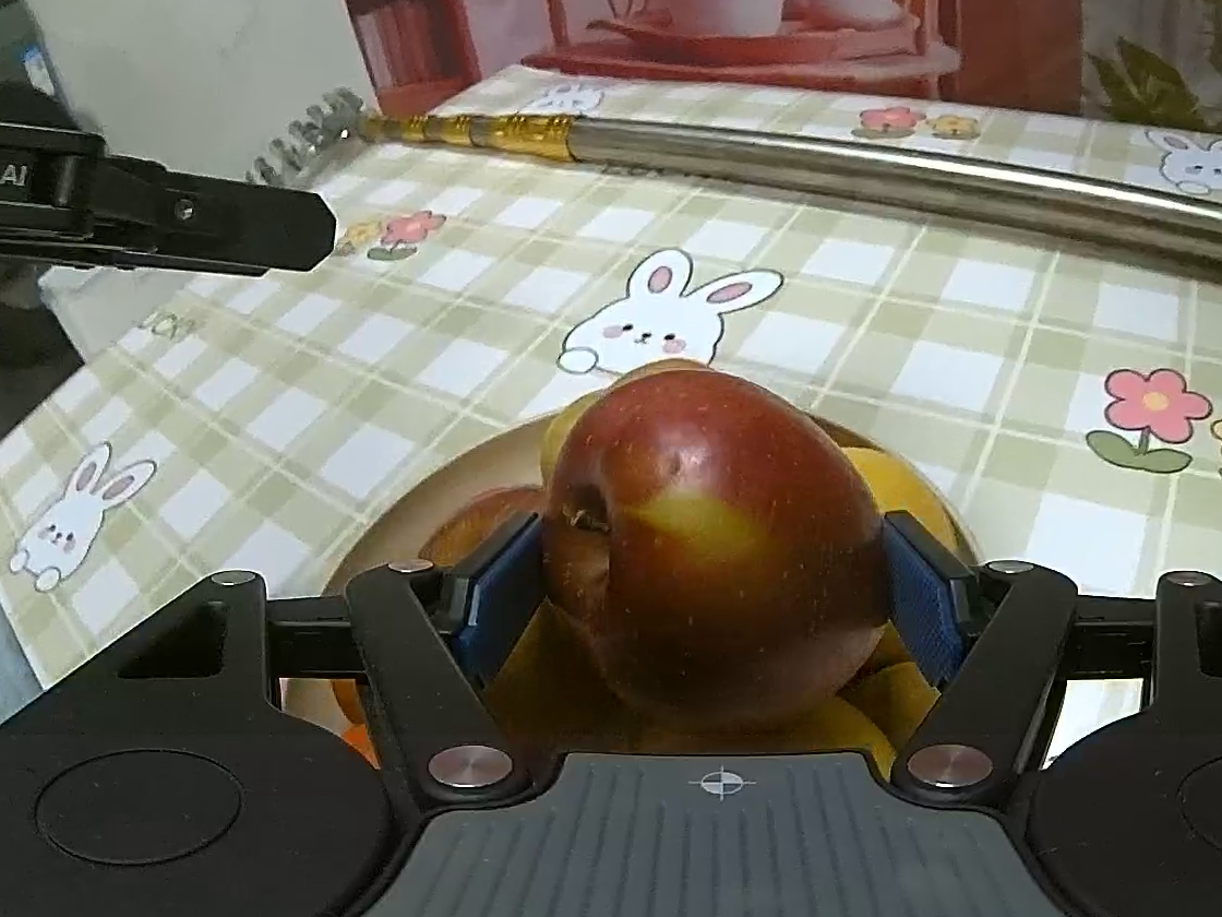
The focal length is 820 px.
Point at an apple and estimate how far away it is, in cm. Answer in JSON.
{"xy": [709, 531], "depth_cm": 10.9}
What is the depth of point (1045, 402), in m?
0.289
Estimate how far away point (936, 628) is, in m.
0.100
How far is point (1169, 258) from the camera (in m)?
0.342
